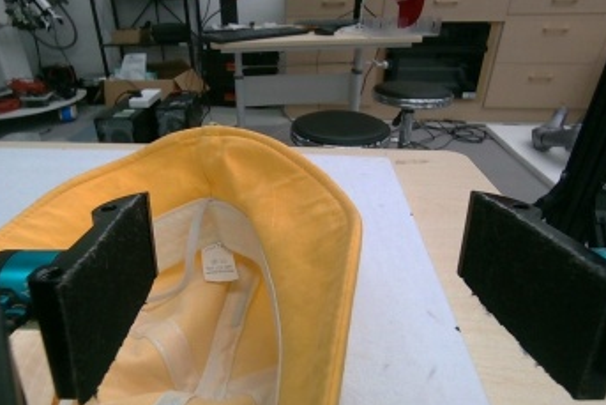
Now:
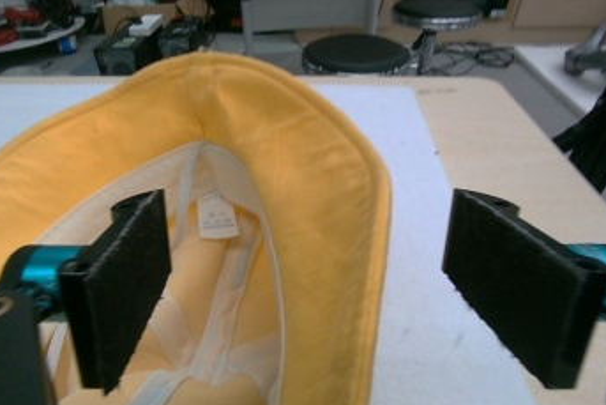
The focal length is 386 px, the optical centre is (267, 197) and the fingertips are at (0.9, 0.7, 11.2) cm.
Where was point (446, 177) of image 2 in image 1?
[419, 235]
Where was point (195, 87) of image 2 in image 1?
[205, 153]
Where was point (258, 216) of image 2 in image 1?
[256, 261]
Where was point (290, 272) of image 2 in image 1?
[286, 296]
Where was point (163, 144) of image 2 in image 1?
[175, 199]
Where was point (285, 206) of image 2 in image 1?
[281, 246]
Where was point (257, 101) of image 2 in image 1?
[257, 165]
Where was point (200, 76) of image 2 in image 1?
[210, 144]
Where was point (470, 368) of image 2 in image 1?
[443, 398]
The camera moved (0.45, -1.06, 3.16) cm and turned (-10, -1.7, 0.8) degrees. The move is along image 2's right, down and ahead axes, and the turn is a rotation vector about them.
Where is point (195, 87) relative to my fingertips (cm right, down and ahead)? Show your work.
In image 1: (205, 153)
Lens distortion: small
Without the rotation = (205, 153) rotated by (10, 1.7, -0.8) degrees = (214, 84)
Disparity in x = 214 − 195 = 19 px
Pixels from centre = 214 − 267 = -53 px
Depth = (focal length × move right − pixels from centre × move ahead) / disparity = (386 × 0.45 − (-53) × 3.16) / 19 = (173.7 − (-167.48)) / 19 = 341.18 / 19 = 18.0 cm
Right of the camera = (x − centre x) × depth / focal length = (195 − 267) × 18.0 / 386 = -3.4 cm
Down from the camera = (y − centre y) × depth / focal length = (87 − 197) × 18.0 / 386 = -5.1 cm
Offset = (right, down, depth) − fingertips = (-3.4, -5.1, 18.0) − (0.9, 0.7, 11.2) = (-4.3, -5.8, 6.8) cm
Is that point where the fingertips would close? no
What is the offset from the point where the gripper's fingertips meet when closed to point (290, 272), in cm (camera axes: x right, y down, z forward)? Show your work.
In image 1: (286, 296)
Lens distortion: small
Without the rotation = (286, 296) rotated by (10, 1.7, -0.8) degrees = (298, 226)
Disparity in y = 226 − 272 = -46 px
Pixels from centre = 226 − 197 = 29 px
Depth = (focal length × move down − pixels from centre × move ahead) / disparity = (386 × (-1.06) − 29 × 3.16) / (-46) = (-409.16 − 91.64) / (-46) = -500.8 / (-46) = 10.9 cm
Right of the camera = (x − centre x) × depth / focal length = (290 − 267) × 10.9 / 386 = 0.6 cm
Down from the camera = (y − centre y) × depth / focal length = (272 − 197) × 10.9 / 386 = 2.1 cm
Offset = (right, down, depth) − fingertips = (0.6, 2.1, 10.9) − (0.9, 0.7, 11.2) = (-0.3, 1.4, -0.3) cm
Is that point where the fingertips would close? maybe
